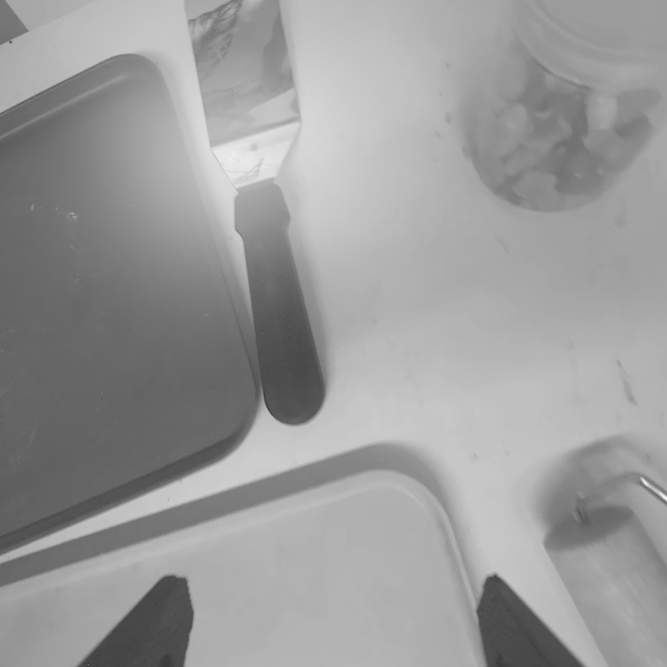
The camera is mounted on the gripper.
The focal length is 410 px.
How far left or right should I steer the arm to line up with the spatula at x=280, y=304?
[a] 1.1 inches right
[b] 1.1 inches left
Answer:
b
